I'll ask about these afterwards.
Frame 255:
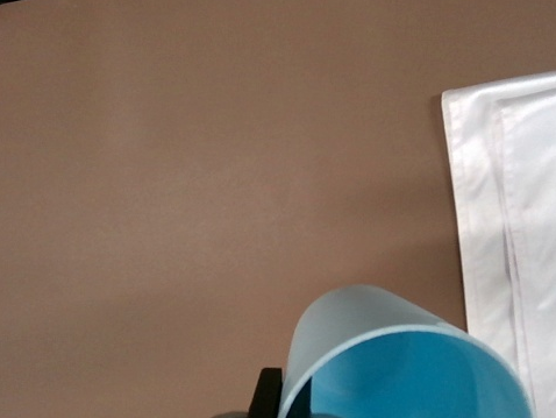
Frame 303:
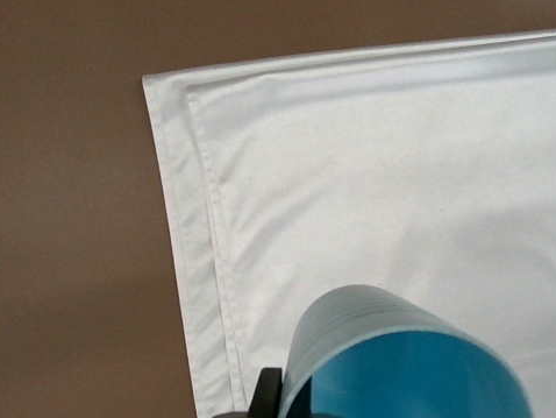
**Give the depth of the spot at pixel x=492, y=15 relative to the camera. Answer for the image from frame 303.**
460 mm

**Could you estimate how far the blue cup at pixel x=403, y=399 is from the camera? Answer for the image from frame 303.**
192 mm

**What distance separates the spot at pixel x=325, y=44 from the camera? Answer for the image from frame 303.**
462 mm

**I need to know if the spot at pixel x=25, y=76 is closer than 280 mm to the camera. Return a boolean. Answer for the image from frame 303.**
false

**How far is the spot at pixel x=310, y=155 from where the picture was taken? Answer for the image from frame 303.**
466 mm

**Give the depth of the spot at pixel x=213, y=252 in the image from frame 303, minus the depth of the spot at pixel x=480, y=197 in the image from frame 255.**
79 mm

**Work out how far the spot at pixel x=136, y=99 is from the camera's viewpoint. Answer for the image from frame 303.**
466 mm

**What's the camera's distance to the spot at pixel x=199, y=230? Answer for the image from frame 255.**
430 mm

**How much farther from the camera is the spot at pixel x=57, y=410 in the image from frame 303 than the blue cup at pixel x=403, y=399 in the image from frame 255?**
288 mm

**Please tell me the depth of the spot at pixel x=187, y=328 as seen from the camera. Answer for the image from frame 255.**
432 mm

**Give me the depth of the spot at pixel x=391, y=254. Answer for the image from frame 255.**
405 mm

